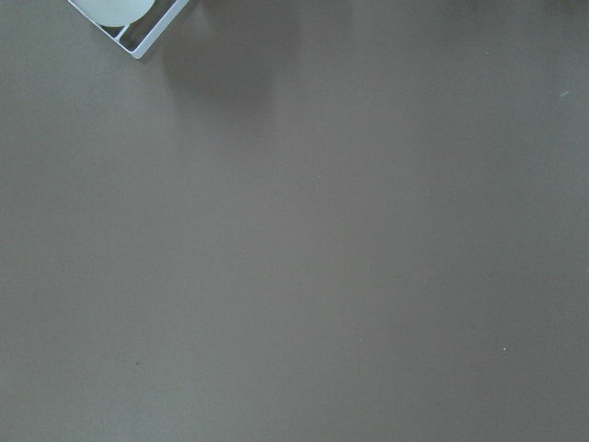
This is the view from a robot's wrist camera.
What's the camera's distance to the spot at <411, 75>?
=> Approximately 41.8 cm
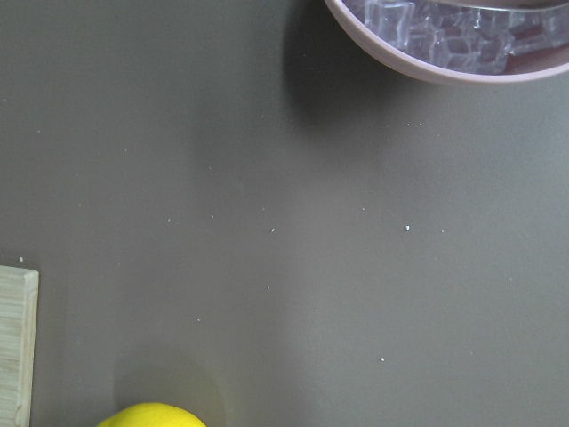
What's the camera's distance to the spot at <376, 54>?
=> Approximately 22.2 cm
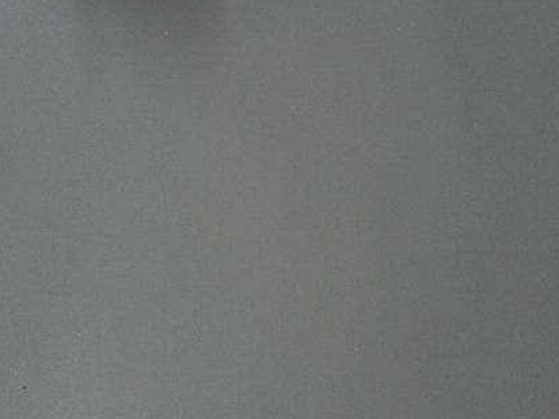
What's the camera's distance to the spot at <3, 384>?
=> Approximately 42.5 cm
